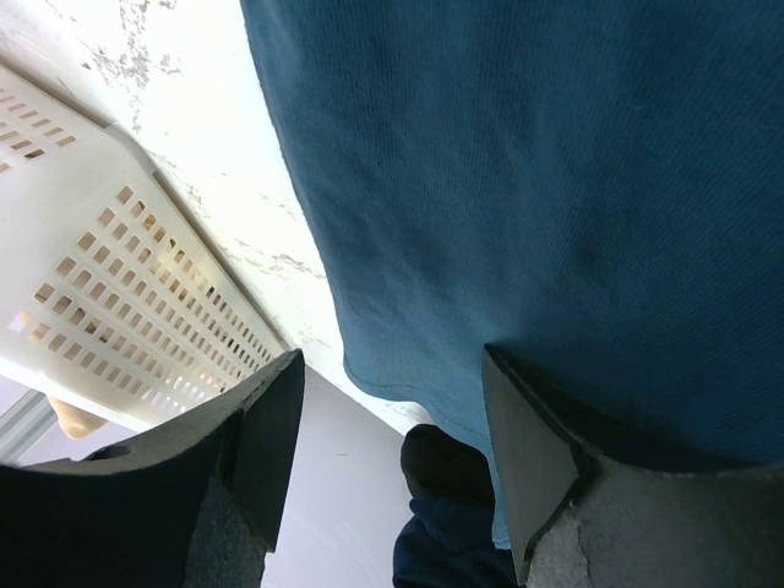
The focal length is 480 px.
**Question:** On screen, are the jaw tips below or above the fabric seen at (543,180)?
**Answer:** below

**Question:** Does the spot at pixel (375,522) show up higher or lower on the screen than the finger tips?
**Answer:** lower

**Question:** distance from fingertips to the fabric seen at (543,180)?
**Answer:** 84 millimetres

